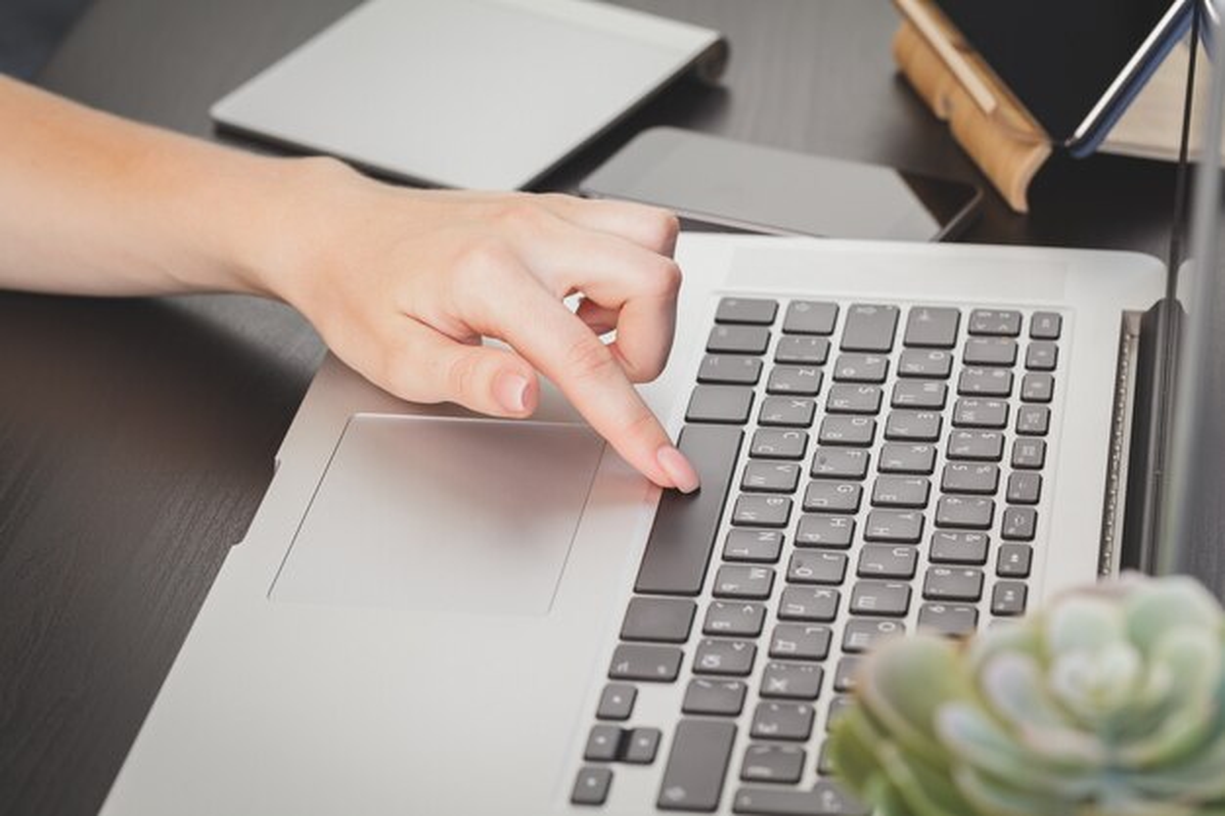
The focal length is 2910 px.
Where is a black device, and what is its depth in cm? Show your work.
Pixel: (779, 190)
Edge pixels: (595, 171), (971, 214)
Size in the image = sqrt((971 - 595)**2 + (214 - 171)**2) = 378 px
Actual size ~ 15.3 cm
Depth = focal length * actual size / size in the image = 2910 * 15.3 / 378 = 117.8 cm
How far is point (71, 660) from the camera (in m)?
0.98
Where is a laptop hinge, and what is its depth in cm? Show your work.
Pixel: (1141, 441)
Edge pixels: (1134, 568), (1149, 310)
Size in the image = sqrt((1149 - 1134)**2 + (568 - 310)**2) = 258 px
Actual size ~ 8.8 cm
Depth = focal length * actual size / size in the image = 2910 * 8.8 / 258 = 99.3 cm
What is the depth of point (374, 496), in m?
1.02
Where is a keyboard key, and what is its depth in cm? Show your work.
Pixel: (689, 515)
Edge pixels: (662, 593), (723, 427)
Size in the image = sqrt((723 - 662)**2 + (593 - 427)**2) = 177 px
Actual size ~ 6.0 cm
Depth = focal length * actual size / size in the image = 2910 * 6.0 / 177 = 98.6 cm
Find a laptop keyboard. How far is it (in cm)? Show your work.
Pixel: (822, 537)
Edge pixels: (595, 807), (979, 310)
Size in the image = sqrt((979 - 595)**2 + (807 - 310)**2) = 628 px
Actual size ~ 21.1 cm
Depth = focal length * actual size / size in the image = 2910 * 21.1 / 628 = 97.8 cm
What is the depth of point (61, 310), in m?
1.15
